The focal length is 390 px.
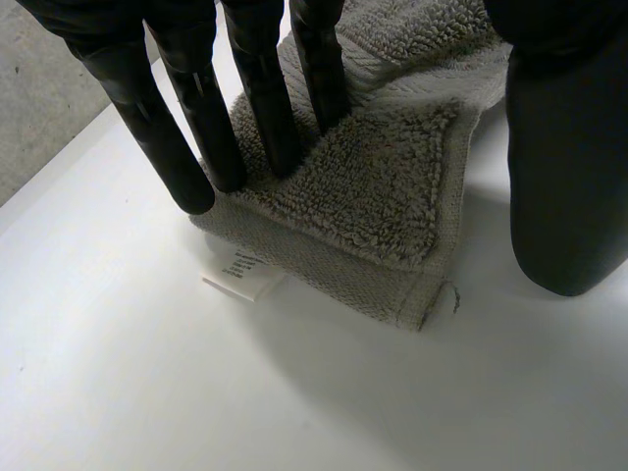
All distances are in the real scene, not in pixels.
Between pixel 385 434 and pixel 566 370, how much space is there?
5.5cm

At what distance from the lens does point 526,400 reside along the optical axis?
10.6 cm

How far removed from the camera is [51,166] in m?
0.504

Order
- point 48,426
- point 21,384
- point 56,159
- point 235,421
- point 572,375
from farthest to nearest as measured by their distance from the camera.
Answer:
1. point 56,159
2. point 21,384
3. point 48,426
4. point 235,421
5. point 572,375

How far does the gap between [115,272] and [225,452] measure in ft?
0.416

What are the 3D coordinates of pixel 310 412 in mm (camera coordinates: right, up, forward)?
(-1, -56, 124)

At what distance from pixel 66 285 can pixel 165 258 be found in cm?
8.4

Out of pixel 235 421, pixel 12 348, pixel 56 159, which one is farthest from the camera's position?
pixel 56 159

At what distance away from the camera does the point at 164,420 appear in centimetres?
14.1

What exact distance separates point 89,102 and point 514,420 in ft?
2.100

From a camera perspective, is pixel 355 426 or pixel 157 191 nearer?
pixel 355 426

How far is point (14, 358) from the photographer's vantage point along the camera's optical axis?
20.9 centimetres

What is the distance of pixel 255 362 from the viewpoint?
142mm

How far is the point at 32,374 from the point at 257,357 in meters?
0.131

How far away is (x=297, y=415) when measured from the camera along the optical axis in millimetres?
125

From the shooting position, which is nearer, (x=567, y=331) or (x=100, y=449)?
(x=567, y=331)

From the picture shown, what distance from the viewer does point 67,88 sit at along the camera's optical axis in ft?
1.753

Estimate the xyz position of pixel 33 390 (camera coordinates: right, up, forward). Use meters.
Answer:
(-0.135, -0.072, 0.183)

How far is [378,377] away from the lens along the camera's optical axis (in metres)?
0.124

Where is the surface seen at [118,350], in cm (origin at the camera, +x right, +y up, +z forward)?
(-8.8, -5.0, 17.0)

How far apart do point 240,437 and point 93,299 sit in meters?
0.125

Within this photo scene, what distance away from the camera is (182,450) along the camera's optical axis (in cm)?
13.2

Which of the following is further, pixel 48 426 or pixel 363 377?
pixel 48 426
